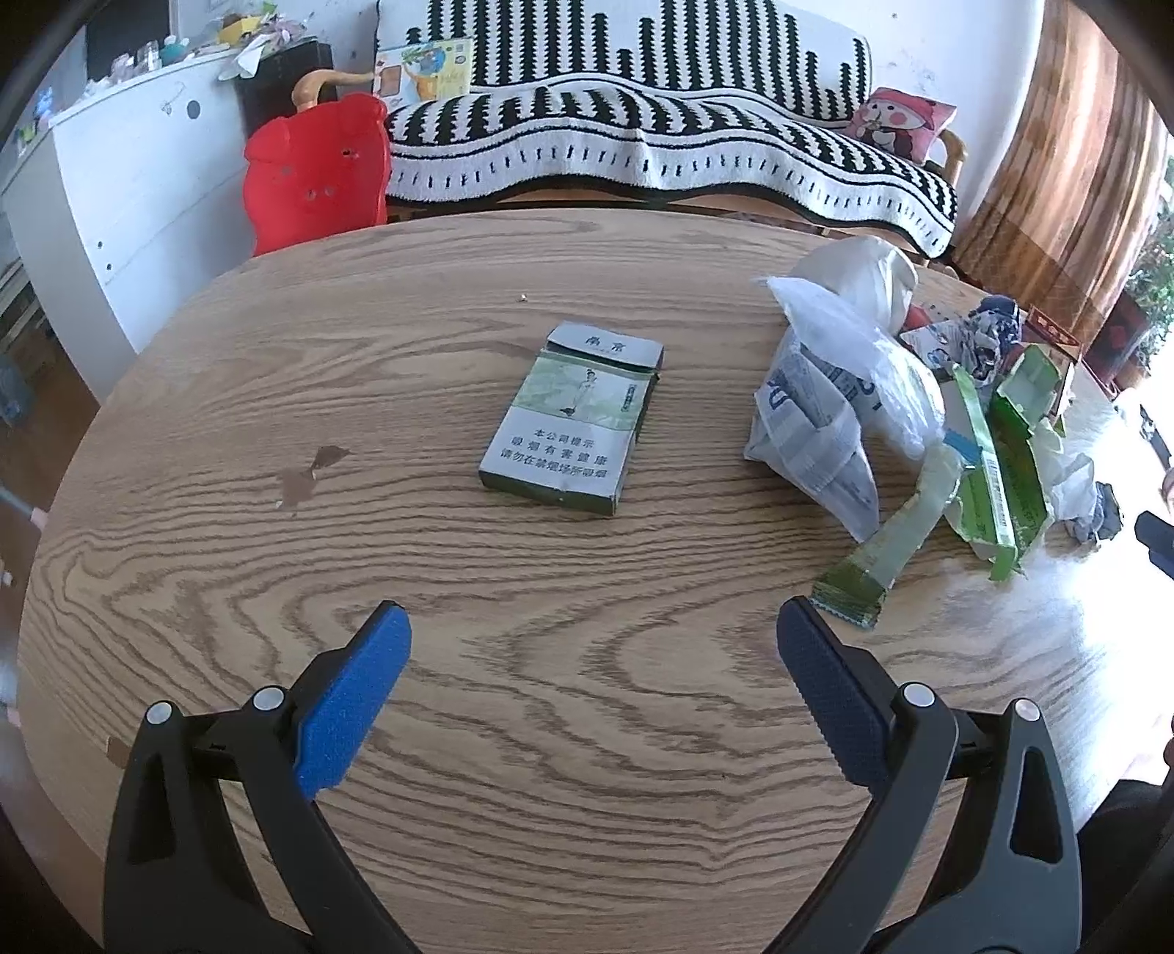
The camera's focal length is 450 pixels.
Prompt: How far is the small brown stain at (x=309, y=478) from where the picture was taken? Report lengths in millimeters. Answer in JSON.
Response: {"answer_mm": 177}

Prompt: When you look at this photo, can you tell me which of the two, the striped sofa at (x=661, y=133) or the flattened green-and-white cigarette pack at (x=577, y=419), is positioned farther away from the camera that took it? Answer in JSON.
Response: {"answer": "striped sofa"}

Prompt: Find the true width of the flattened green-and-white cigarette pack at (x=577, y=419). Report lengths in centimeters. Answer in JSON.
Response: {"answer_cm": 5.5}

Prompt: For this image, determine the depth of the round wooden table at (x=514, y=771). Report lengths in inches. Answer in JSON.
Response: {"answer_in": 4.6}

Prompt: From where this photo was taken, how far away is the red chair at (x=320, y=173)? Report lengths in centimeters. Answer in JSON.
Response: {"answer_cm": 60.1}

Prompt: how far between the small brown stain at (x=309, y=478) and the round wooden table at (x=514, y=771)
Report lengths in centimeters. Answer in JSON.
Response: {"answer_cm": 15.1}

